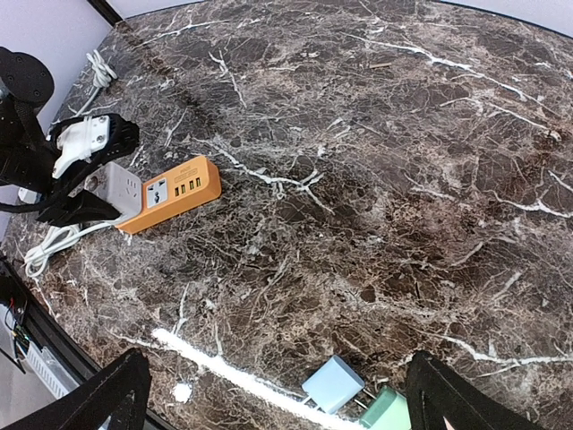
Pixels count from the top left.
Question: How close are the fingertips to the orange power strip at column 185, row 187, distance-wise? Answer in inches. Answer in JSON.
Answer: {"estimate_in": 11.8}

